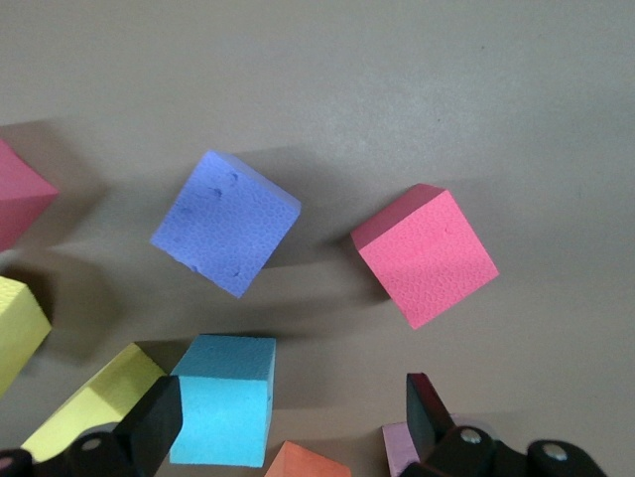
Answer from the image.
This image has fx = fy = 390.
Is the arm lined up on the red cube @ x=424, y=254, give or take 40 millimetres?
[A] Yes
[B] No
B
gripper pushed 80 millimetres where it points... still short of the red cube @ x=424, y=254?
[A] Yes
[B] No
B
